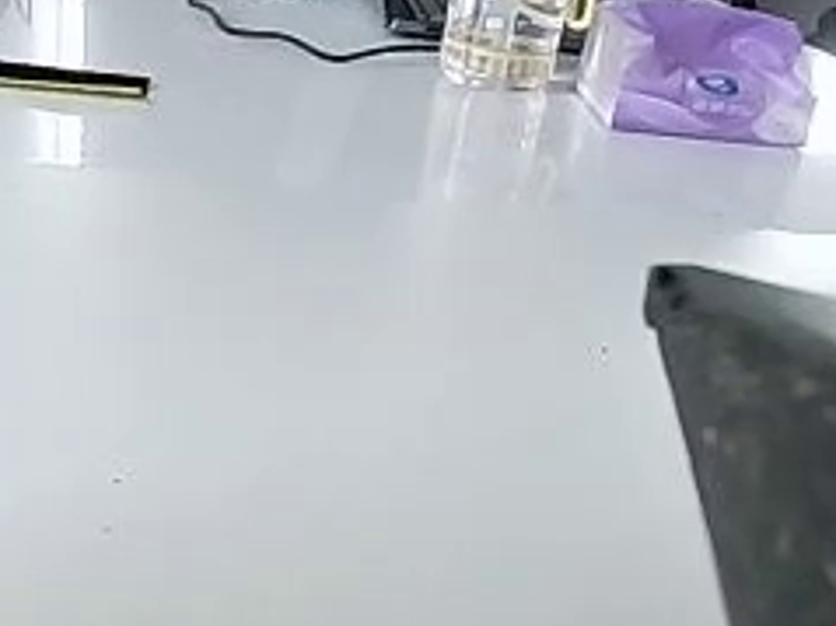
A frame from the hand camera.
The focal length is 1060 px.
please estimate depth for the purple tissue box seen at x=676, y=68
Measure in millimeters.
624 mm
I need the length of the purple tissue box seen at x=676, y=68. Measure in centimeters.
13.0 cm
